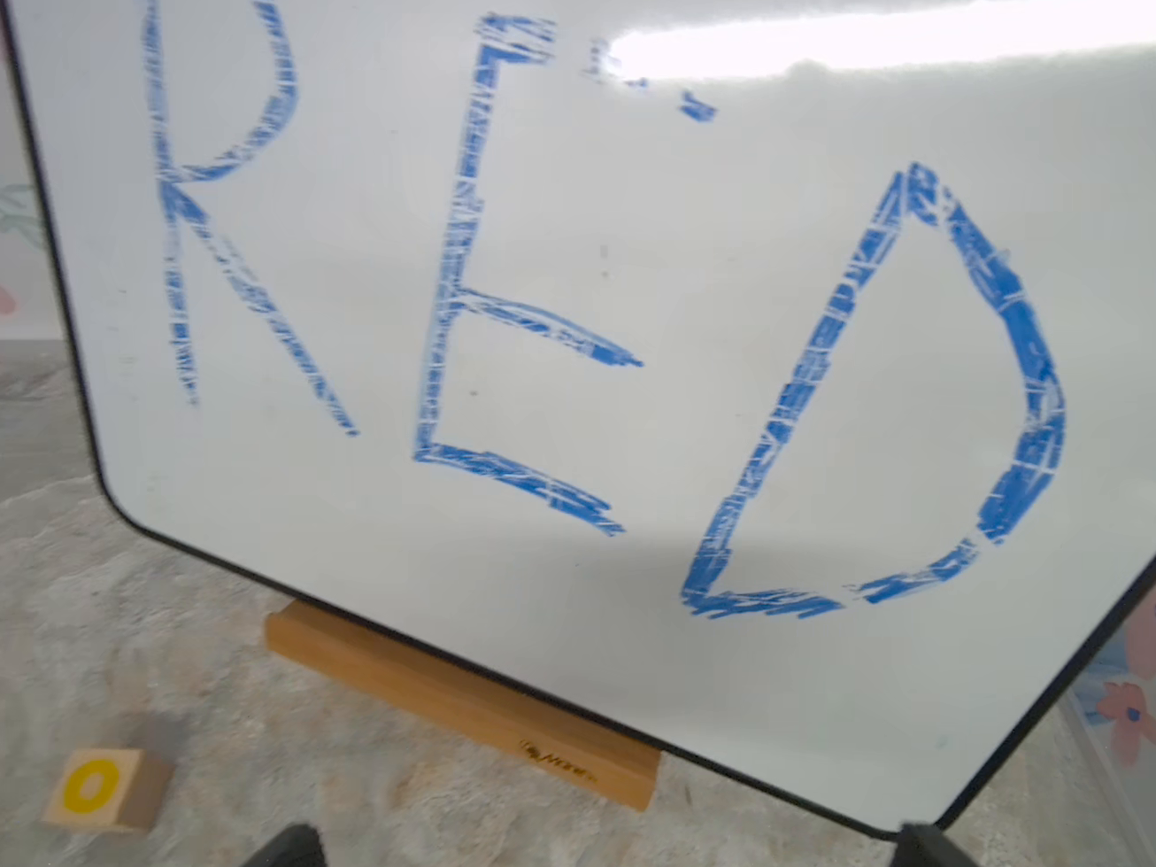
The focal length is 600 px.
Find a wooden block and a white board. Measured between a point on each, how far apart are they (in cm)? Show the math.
Wooden block: at (595, 757), depth ≈ 25.8 cm
White board: at (465, 259), depth ≈ 20.0 cm
Difference across the image ≈ 18.2 cm
Depth difference = 25.8 - 20.0 = 5.8 cm
Distance = sqrt(difference across the image^2 + depth difference^2) = sqrt(18.2^2 + 5.8^2) = 19.1 cm
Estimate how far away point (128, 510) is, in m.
0.297
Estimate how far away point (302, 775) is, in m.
0.298
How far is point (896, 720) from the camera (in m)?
0.236
